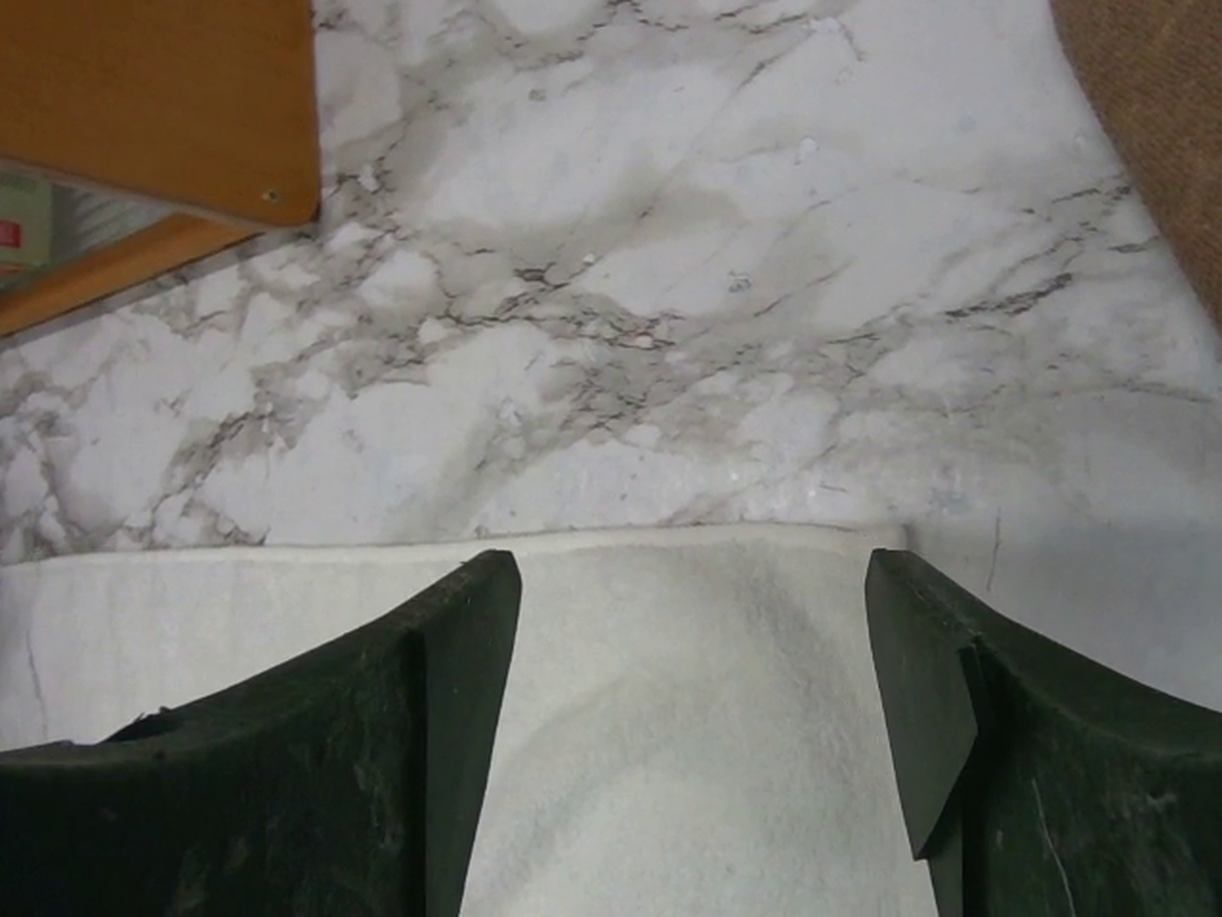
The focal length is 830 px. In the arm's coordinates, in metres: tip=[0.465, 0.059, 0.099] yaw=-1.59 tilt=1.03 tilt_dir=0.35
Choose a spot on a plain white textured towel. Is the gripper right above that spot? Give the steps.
Plain white textured towel: pixel (694, 797)
Spot straight below the gripper: (865, 546)
Gap right in the image ~ -0.057 m
Gap up in the image ~ -0.076 m
Image right, in the arm's axes = (cos(yaw), sin(yaw)) = (cos(-1.59), sin(-1.59)) = (-0.019, -1.000)
Image up, in the arm's axes = (-sin(yaw), cos(yaw)) = (1.000, -0.019)
Move = gap right * image right + gap up * image up = -0.057 * (-0.019, -1.000) + (-0.076) * (1.000, -0.019) = (-0.075, 0.058) m
Target = tip + move = (0.465, 0.059) + (-0.075, 0.058) = (0.390, 0.117) m
Length of the move = sqrt((-0.075)**2 + 0.058**2) = 0.095 m
Lined up (within 0.02 m)? 0.095 >= 0.02, so no
